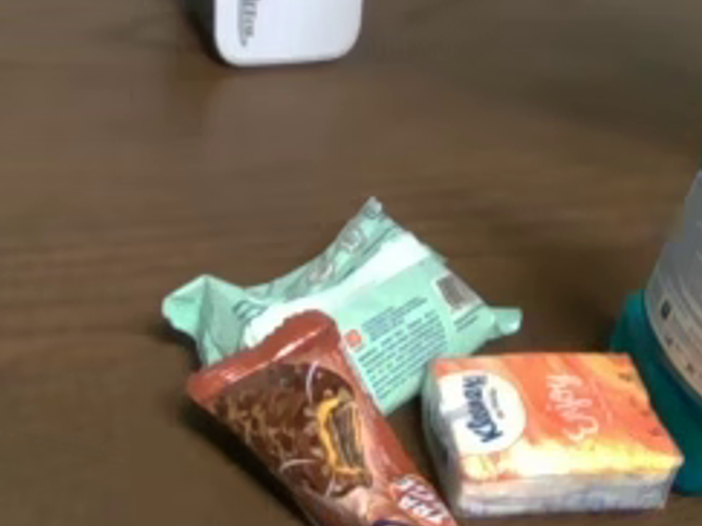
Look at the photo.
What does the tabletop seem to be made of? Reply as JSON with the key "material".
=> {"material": "wood"}
How far into the scene is the small orange box seen at 547,429, counting from the camera? I need it in cm. Leave out the unit.
=> 30.4
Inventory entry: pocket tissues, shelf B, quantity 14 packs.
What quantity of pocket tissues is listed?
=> The entry lists 14 packs of pocket tissues.
Relative to the camera, is the brown-red snack bar seen at 403,512 nearer than the pale green packet seen at 374,293? True or false?
=> True
Okay, how far behind pixel 125,403 does pixel 102,249 sit? I need it in cm. Leave out the unit.
=> 5.8
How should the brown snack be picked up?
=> Grip it gently around the wrapper so the snack inside isn't crushed.
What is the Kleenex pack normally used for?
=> Wiping noses or hands
